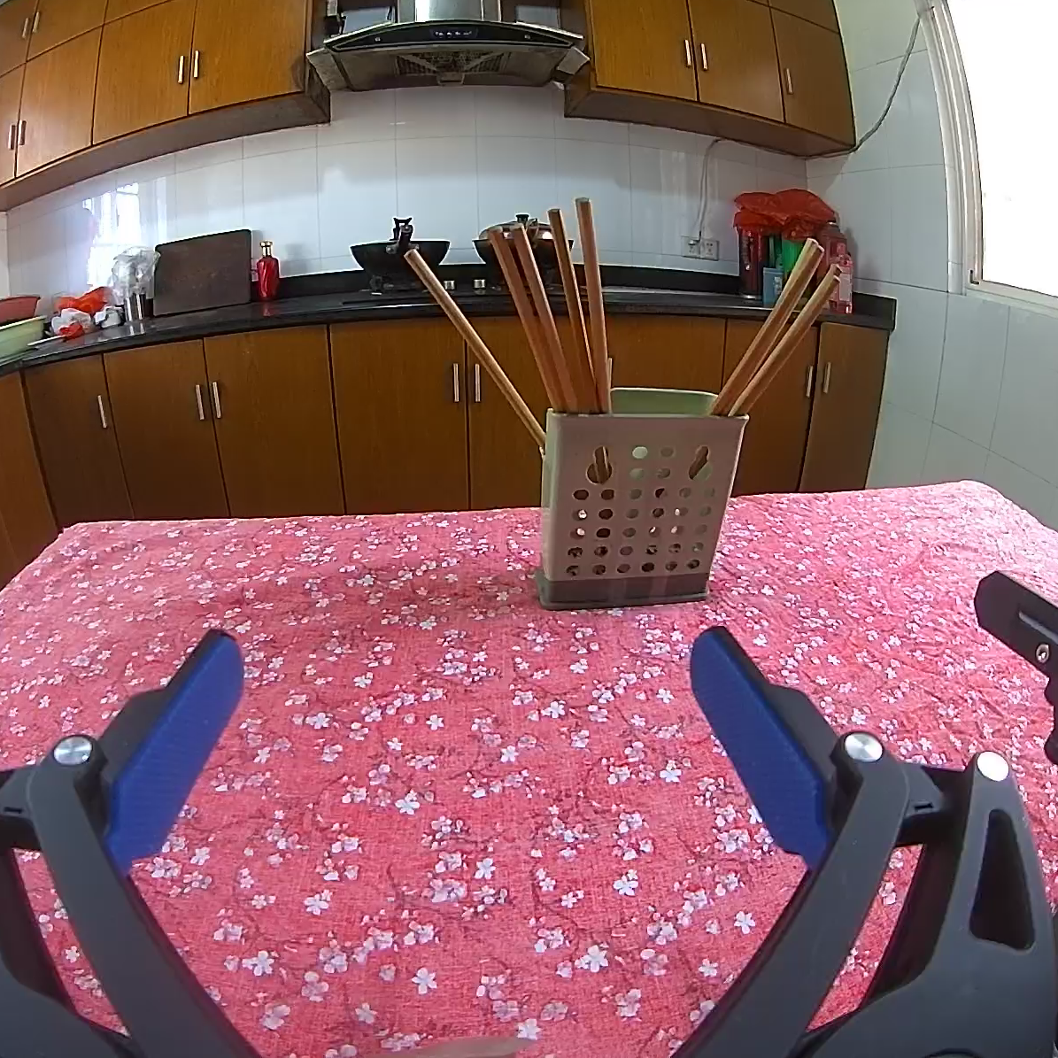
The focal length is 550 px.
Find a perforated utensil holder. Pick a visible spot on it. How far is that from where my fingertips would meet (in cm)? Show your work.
Where the fingertips would meet: pixel (467, 626), depth: about 13.1 cm
Perforated utensil holder: pixel (637, 484), depth: about 33.4 cm
Ahead = object depth - fingertip depth = 33.4 - 13.1 = 20.3 cm
Right of the fingertips: about 10.7 cm
Down from the fingertips: about -3.5 cm
Straight-line distance = sqrt(ahead^2 + right^2 + down^2) = sqrt(20.3^2 + 10.7^2 + (-3.5)^2) = 23.2 cm
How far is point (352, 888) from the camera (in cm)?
17.8
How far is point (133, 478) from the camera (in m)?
1.53
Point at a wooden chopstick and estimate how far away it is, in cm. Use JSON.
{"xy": [799, 281], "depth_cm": 25.0}
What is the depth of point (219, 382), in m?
1.44
